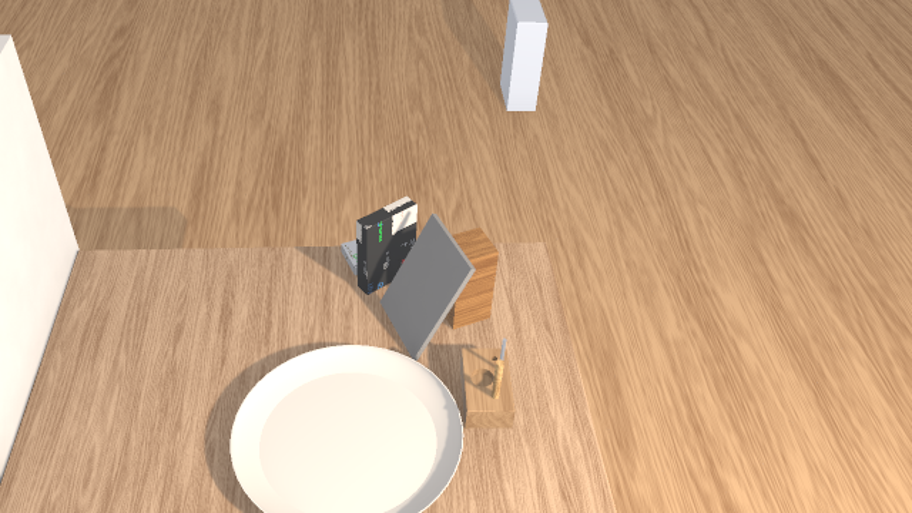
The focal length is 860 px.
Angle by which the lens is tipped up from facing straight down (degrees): 48 degrees
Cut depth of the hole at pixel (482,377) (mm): 10 mm
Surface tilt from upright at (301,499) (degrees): 90 degrees
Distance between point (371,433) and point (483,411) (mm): 137 mm
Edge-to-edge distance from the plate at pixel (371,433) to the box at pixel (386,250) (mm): 112 mm
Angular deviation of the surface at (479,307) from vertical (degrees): 0 degrees
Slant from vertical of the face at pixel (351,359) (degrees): 64 degrees
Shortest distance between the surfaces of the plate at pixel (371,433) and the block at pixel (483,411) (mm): 7 mm
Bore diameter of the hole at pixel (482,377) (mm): 29 mm
